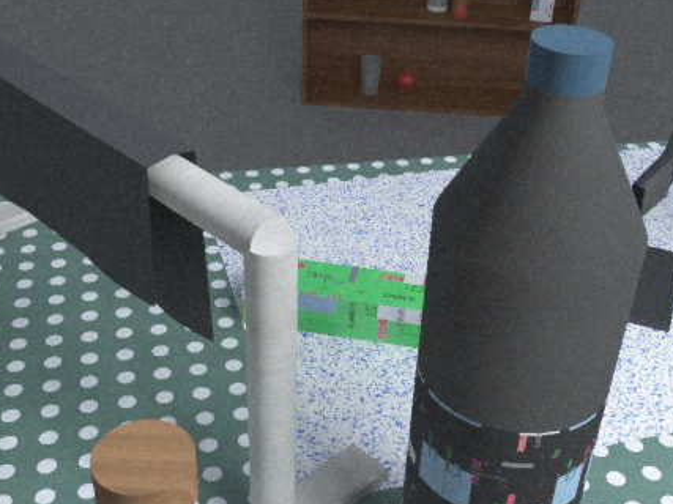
Next, the distance between the point at <193, 481> and the bottle at <517, 348>. Straight-line distance, the point at <193, 481> to the bottle at <517, 348>: 15.0 centimeters.
Tell me the distance from the camera to the bottle at <517, 348>. From the lens, the bottle at <517, 348> is about 36.7 centimeters away.
How far is the point at <606, 388> from me, looking through this camera? The picture puts the point at <606, 388> at a depth of 40.0 centimeters.
From the viewpoint of this shot, is the point at <193, 481> under 18 centimeters away? Reply YES or NO. NO
Checking: how far is the point at <270, 348> from my camera right now? Relative to the camera, the point at <270, 348> sits at a depth of 43.8 centimeters.
Could you estimate how far the point at <369, 334> is from the camera? The distance between the camera and the point at <369, 334> comes out to 67.7 centimeters.
Quick one: depth of the point at <271, 495>? The z-distance from the camera to the point at <271, 495> is 49.4 centimeters.
What's the depth to the point at <601, 501>? In camera coordinates, the point at <601, 501> has a depth of 56.3 centimeters.
